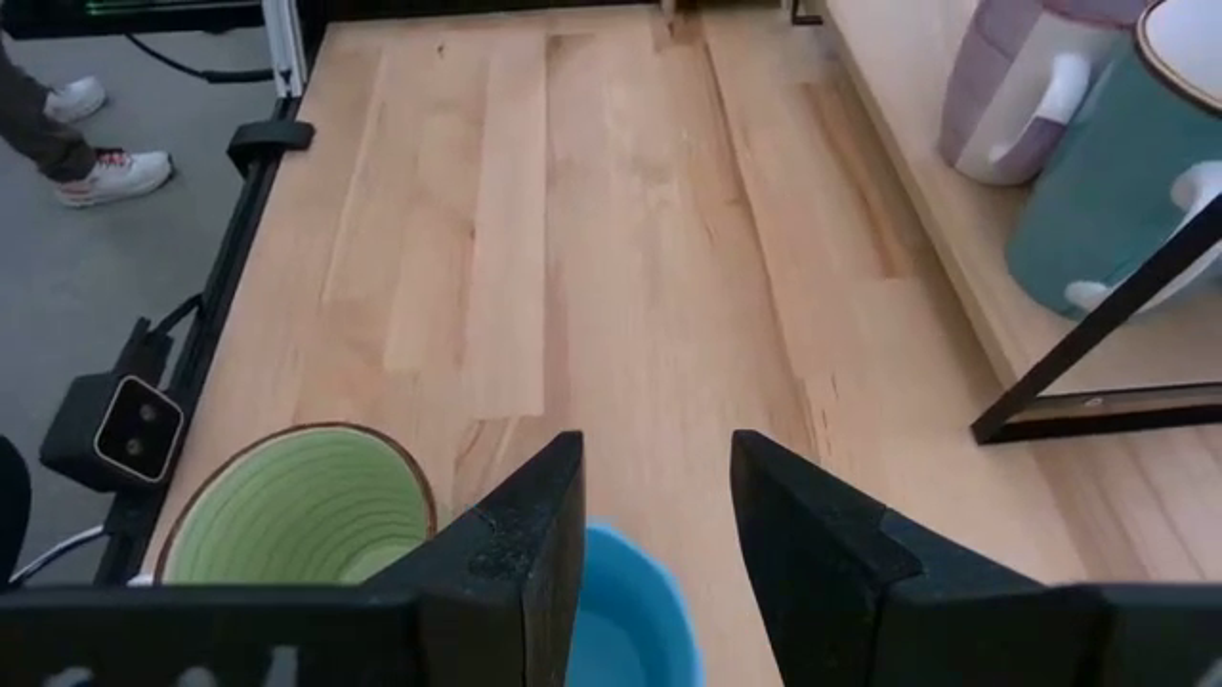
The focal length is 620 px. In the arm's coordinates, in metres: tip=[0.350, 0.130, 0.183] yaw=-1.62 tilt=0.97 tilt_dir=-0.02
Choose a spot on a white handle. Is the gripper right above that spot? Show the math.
White handle: pixel (1020, 155)
Spot straight below the gripper: (655, 604)
Error right in the picture ≈ 0.197 m
Error up in the picture ≈ 0.215 m
Picture right, in the arm's axes = (cos(yaw), sin(yaw)) = (cos(-1.62), sin(-1.62)) = (-0.049, -0.999)
Picture up, in the arm's axes = (-sin(yaw), cos(yaw)) = (0.999, -0.049)
Move = error right × picture right + error up × picture up = 0.197 × (-0.049, -0.999) + 0.215 × (0.999, -0.049) = (0.205, -0.207) m
New position = tip + move = (0.350, 0.130) + (0.205, -0.207) = (0.555, -0.077) m
Length of the move = √(0.205² + (-0.207)²) = 0.291 m
Lined up (within 0.02 m)? 0.291 ≥ 0.02, so no
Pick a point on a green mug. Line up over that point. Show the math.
Green mug: pixel (312, 512)
Spot straight below the gripper: (655, 604)
Error right in the picture ≈ -0.131 m
Error up in the picture ≈ 0.038 m
Picture right, in the arm's axes = (cos(yaw), sin(yaw)) = (cos(-1.62), sin(-1.62)) = (-0.049, -0.999)
Picture up, in the arm's axes = (-sin(yaw), cos(yaw)) = (0.999, -0.049)
Move = error right × picture right + error up × picture up = -0.131 × (-0.049, -0.999) + 0.038 × (0.999, -0.049) = (0.044, 0.129) m
New position = tip + move = (0.350, 0.130) + (0.044, 0.129) = (0.394, 0.259) m
Length of the move = √(0.044² + 0.129²) = 0.136 m
Already lined up (within 0.02 m)? 0.136 ≥ 0.02, so no
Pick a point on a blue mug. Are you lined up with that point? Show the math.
Blue mug: pixel (1131, 180)
Spot straight below the gripper: (655, 604)
Error right in the picture ≈ 0.195 m
Error up in the picture ≈ 0.148 m
Picture right, in the arm's axes = (cos(yaw), sin(yaw)) = (cos(-1.62), sin(-1.62)) = (-0.049, -0.999)
Picture up, in the arm's axes = (-sin(yaw), cos(yaw)) = (0.999, -0.049)
Move = error right × picture right + error up × picture up = 0.195 × (-0.049, -0.999) + 0.148 × (0.999, -0.049) = (0.138, -0.202) m
New position = tip + move = (0.350, 0.130) + (0.138, -0.202) = (0.488, -0.072) m
Length of the move = √(0.138² + (-0.202)²) = 0.245 m
Lined up (within 0.02 m)? 0.245 ≥ 0.02, so no
